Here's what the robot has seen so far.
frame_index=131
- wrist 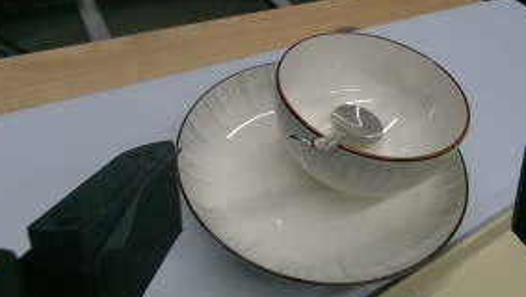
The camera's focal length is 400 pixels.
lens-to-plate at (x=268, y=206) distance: 0.25 m.
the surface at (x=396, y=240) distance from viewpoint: 0.23 m.
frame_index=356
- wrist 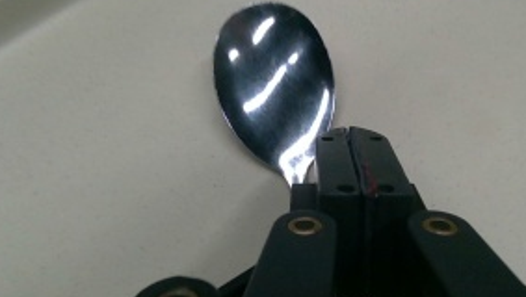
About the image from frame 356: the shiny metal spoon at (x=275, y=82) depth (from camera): 0.11 m.
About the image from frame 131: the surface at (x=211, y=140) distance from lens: 0.27 m.
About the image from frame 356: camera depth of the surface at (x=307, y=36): 0.11 m.
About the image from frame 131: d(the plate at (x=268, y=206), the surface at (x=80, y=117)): 0.15 m.
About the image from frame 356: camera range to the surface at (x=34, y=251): 0.12 m.
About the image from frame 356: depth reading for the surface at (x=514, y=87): 0.13 m.
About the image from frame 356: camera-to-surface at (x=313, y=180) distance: 0.10 m.
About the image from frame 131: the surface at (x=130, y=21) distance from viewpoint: 1.61 m.
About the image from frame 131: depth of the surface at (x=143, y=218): 0.08 m.
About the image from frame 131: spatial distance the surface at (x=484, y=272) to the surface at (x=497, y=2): 0.39 m.
